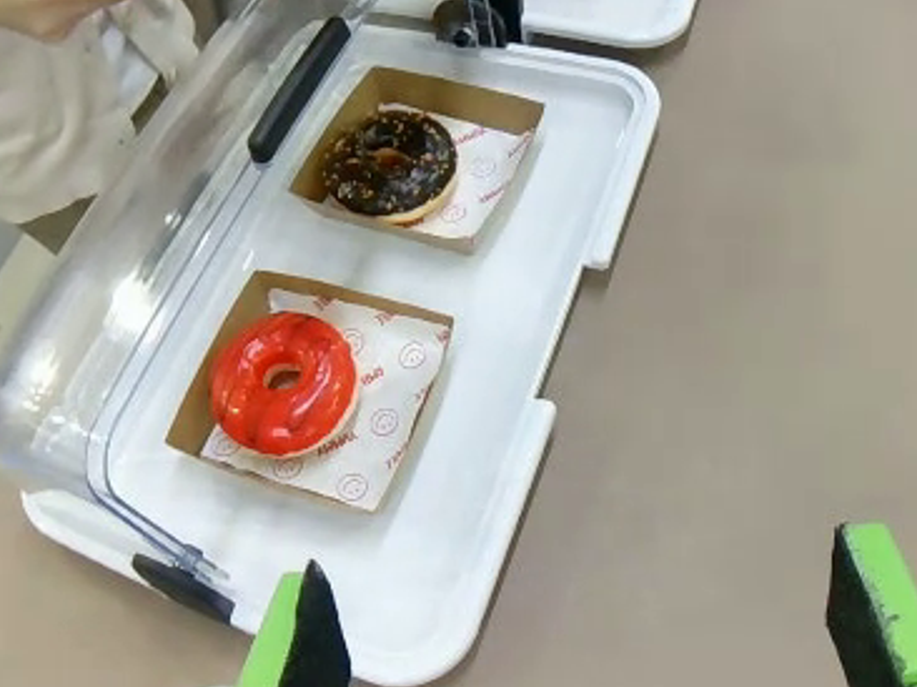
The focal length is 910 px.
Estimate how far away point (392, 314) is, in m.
0.565
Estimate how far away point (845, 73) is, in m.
0.672
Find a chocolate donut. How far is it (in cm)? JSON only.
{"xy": [389, 169], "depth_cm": 61.3}
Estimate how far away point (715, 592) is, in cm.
47.5
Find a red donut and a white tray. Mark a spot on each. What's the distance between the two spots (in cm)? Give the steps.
Red donut: pixel (284, 387), depth ≈ 53.0 cm
White tray: pixel (412, 565), depth ≈ 48.6 cm
Gap across the image ≈ 12.4 cm
Depth gap = 53.0 - 48.6 = 4.4 cm
Straight-line distance = sqrt(gap across the image^2 + depth gap^2) = sqrt(12.4^2 + 4.4^2) = 13.2 cm
